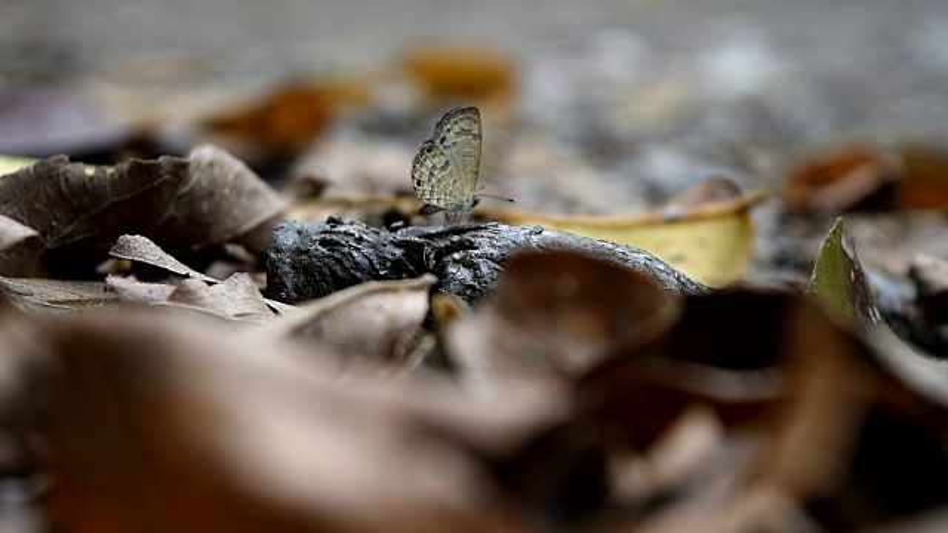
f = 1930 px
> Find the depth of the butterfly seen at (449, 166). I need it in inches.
11.0
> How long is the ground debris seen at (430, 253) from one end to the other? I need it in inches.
2.2
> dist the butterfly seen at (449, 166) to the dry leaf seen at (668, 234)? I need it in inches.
1.8
